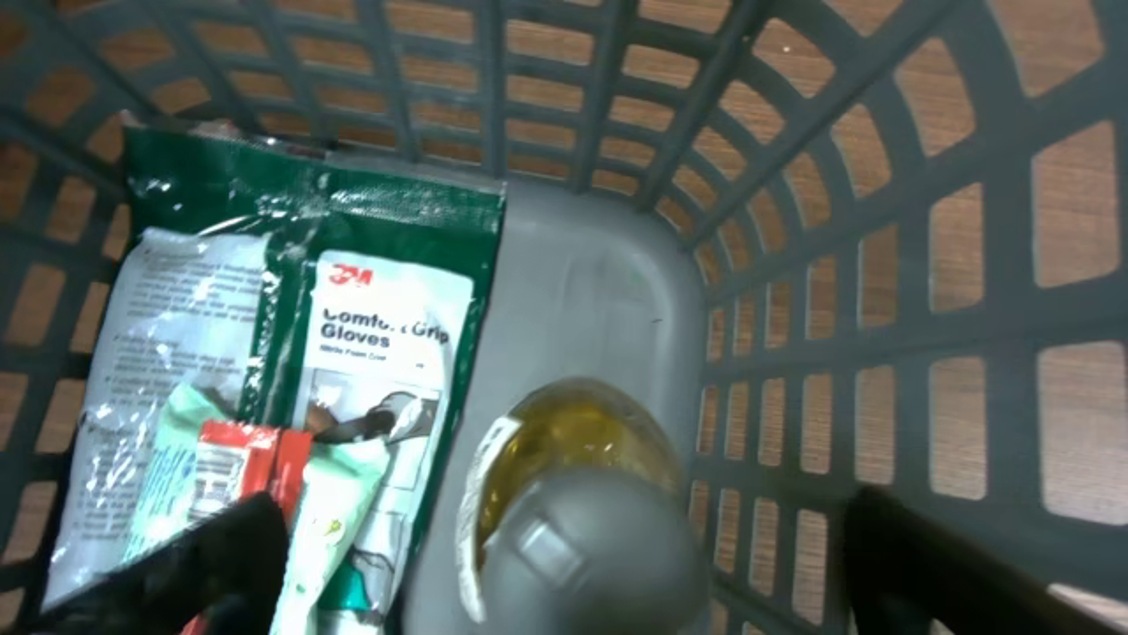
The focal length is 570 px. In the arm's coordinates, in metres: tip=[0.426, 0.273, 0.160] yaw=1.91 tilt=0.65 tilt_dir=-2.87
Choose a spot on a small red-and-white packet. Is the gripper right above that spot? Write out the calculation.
Small red-and-white packet: pixel (238, 463)
Spot straight below the gripper: (558, 520)
Offset right in the image ~ -0.098 m
Offset up in the image ~ 0.004 m
Image right, in the arm's axes = (cos(yaw), sin(yaw)) = (cos(1.91), sin(1.91)) = (-0.333, 0.943)
Image up, in the arm's axes = (-sin(yaw), cos(yaw)) = (-0.943, -0.333)
Move = offset right * image right + offset up * image up = -0.098 * (-0.333, 0.943) + 0.004 * (-0.943, -0.333) = (0.029, -0.094) m
New position = tip + move = (0.426, 0.273) + (0.029, -0.094) = (0.455, 0.179) m
Length of the move = sqrt(0.029**2 + (-0.094)**2) = 0.098 m
Lined up (within 0.02 m)? 0.098 >= 0.02, so no
